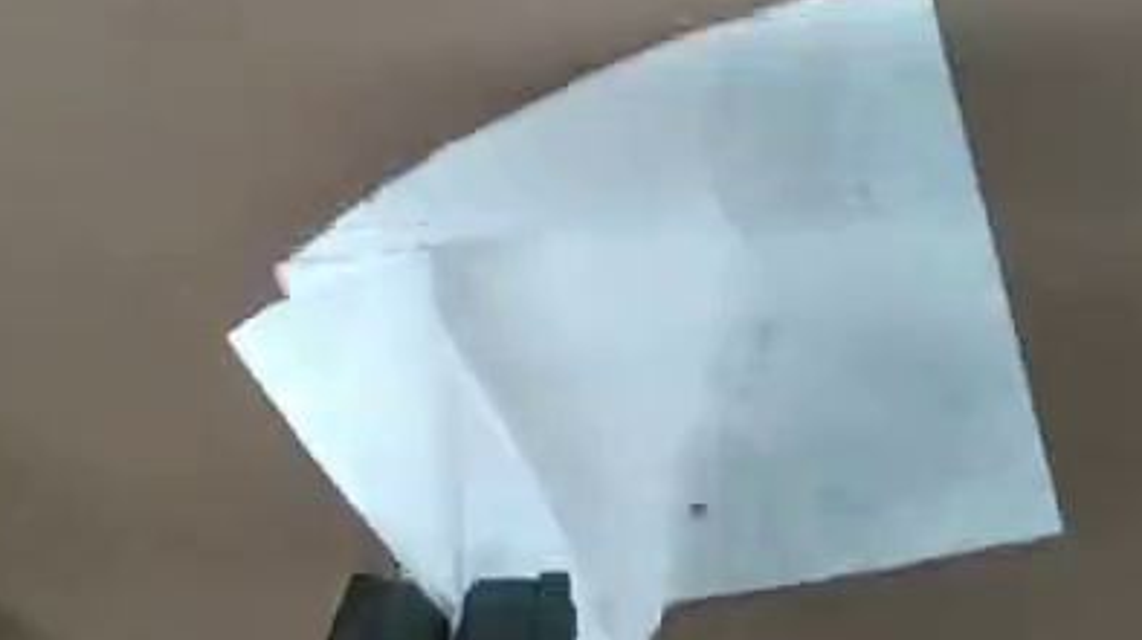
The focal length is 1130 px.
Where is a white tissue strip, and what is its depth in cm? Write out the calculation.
Location: (673, 343)
Edge pixels: (553, 96), (757, 589)
Apparent size = √((757 − 553)² + (589 − 96)²) = 534 px
Actual size ≈ 10.9 cm
Depth = focal length × actual size / apparent size = 1130 × 10.9 / 534 = 23.1 cm
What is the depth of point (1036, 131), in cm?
19.3
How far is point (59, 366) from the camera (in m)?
0.257
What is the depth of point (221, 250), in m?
0.238
